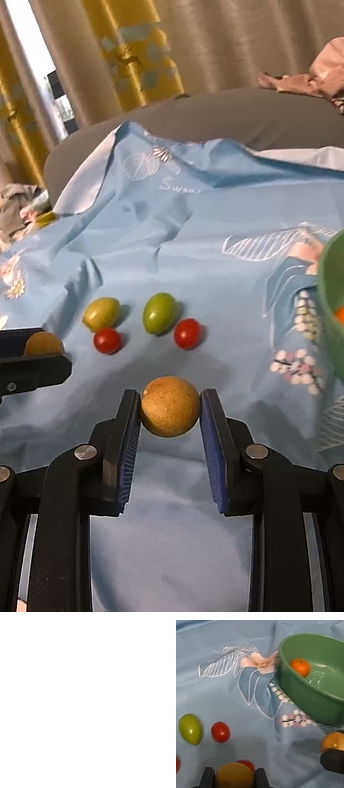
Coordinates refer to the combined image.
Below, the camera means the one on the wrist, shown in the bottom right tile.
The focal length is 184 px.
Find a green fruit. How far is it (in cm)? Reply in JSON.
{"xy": [190, 729], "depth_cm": 24.1}
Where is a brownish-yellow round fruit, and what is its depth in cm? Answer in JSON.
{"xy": [234, 783], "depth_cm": 10.6}
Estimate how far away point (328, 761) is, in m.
0.12
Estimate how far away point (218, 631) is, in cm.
45.7
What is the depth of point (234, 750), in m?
0.25
